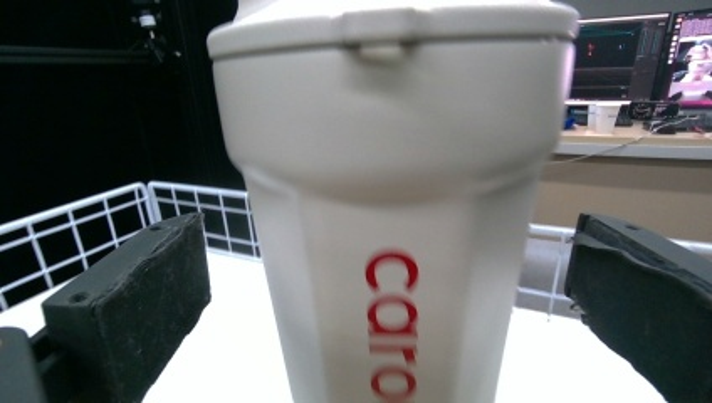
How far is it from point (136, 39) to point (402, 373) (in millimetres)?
1477

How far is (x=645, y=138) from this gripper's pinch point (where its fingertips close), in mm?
1462

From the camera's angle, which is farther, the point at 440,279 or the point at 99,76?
the point at 99,76

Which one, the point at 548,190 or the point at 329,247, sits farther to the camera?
the point at 548,190

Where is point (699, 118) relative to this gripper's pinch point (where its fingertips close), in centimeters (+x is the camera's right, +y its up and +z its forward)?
(125.0, 30.9, 121.6)

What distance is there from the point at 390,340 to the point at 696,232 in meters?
1.610

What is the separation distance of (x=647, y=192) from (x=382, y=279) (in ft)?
5.031

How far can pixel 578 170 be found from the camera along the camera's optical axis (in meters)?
1.313

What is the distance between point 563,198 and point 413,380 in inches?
58.44

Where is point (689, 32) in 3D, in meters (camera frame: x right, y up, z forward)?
(1.263, 0.637, 1.377)

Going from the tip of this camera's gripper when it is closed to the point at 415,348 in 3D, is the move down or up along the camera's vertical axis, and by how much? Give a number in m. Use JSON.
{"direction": "down", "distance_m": 0.029}

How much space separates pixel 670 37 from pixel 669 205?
68.6 cm

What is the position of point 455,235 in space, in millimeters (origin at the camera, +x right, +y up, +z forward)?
(22, -7, 79)

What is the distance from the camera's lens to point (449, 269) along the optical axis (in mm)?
82

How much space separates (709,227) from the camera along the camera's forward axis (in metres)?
1.204

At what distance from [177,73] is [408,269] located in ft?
4.530

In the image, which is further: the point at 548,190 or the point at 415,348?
the point at 548,190

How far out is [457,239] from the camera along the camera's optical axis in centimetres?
7.9

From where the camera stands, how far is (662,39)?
4.644ft

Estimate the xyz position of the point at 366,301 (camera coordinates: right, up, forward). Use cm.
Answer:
(0.3, -2.3, 8.4)

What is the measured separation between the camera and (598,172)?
4.228ft

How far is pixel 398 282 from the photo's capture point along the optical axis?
82 millimetres

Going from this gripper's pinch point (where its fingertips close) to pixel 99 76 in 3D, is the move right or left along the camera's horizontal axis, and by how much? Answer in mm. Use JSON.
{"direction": "left", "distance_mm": 826}

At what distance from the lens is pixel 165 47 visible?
1.218 meters

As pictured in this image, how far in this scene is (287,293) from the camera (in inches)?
3.67
